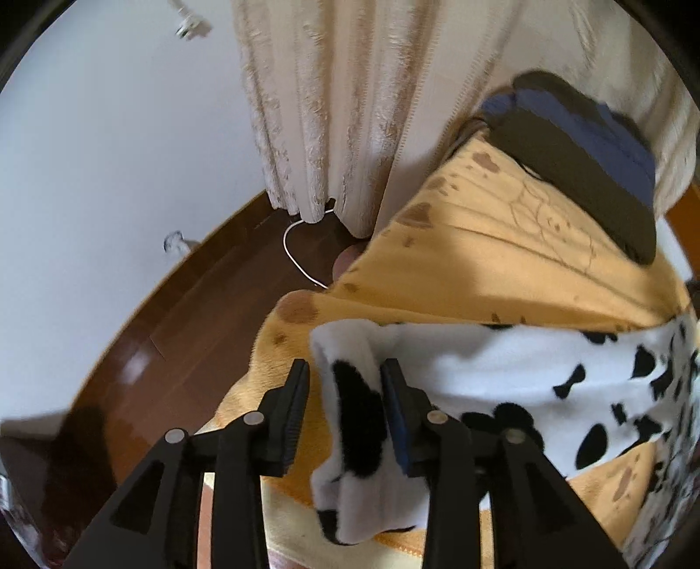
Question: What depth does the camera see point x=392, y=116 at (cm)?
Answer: 44.0 centimetres

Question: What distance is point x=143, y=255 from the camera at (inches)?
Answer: 23.5 inches

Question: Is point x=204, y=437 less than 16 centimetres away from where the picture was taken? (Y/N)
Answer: Y

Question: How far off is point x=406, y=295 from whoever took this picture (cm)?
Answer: 14.7 centimetres

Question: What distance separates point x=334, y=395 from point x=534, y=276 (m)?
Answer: 0.163 metres

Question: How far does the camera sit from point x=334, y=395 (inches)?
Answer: 4.1 inches

